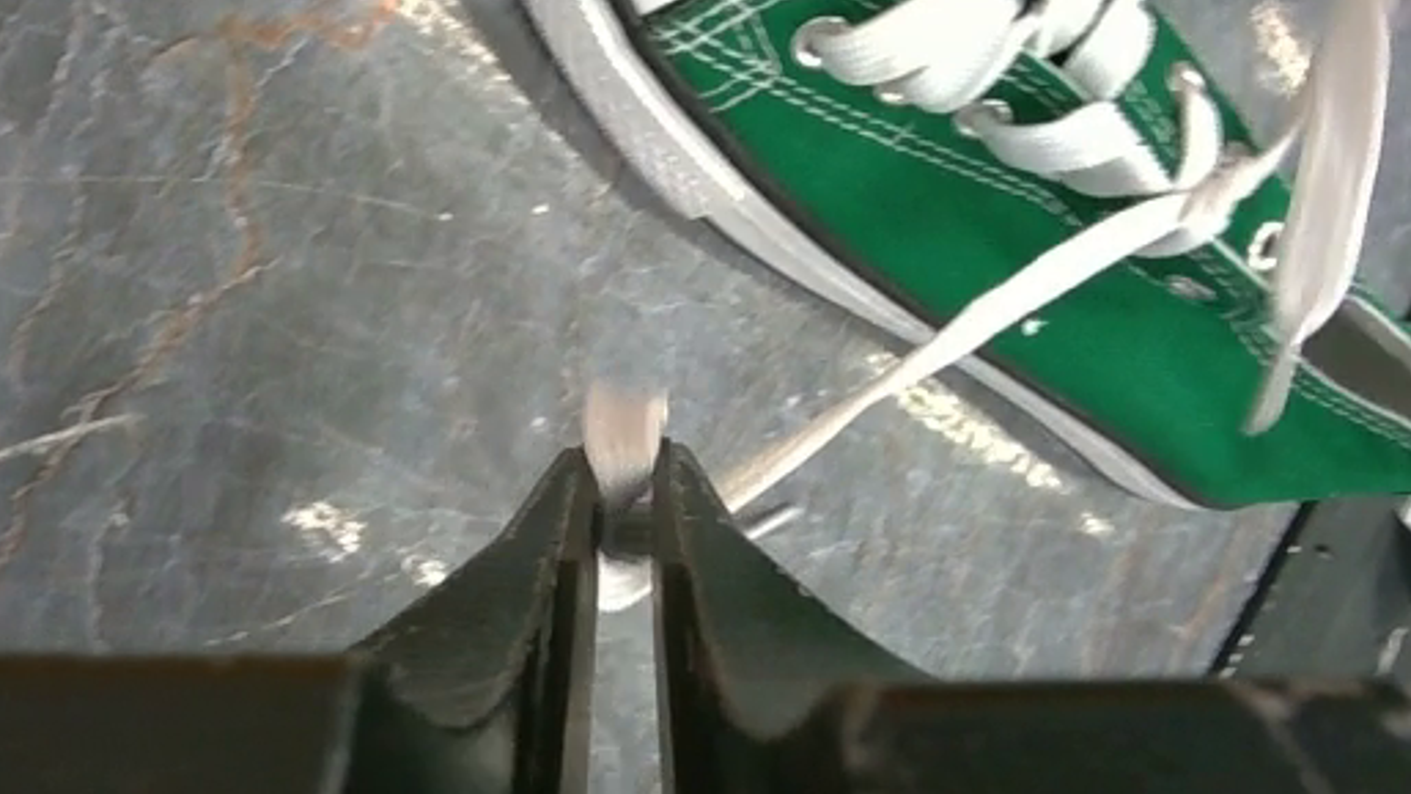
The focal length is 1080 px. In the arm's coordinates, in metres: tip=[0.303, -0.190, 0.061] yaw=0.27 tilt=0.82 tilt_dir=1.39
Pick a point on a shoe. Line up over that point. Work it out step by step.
Shoe: pixel (951, 86)
Spot straight below the gripper: (505, 395)
Gap right in the picture ≈ 0.058 m
Gap up in the picture ≈ 0.053 m
Picture right, in the arm's axes = (cos(yaw), sin(yaw)) = (cos(0.27), sin(0.27)) = (0.964, 0.267)
Picture up, in the arm's axes = (-sin(yaw), cos(yaw)) = (-0.267, 0.964)
Move = gap right * picture right + gap up * picture up = 0.058 * (0.964, 0.267) + 0.053 * (-0.267, 0.964) = (0.042, 0.067) m
Target = tip + move = (0.303, -0.190) + (0.042, 0.067) = (0.345, -0.123) m
Length of the move = sqrt(0.042^2 + 0.067^2) = 0.079 m
Lined up to begin with (within 0.02 m)? 0.079 >= 0.02, so no
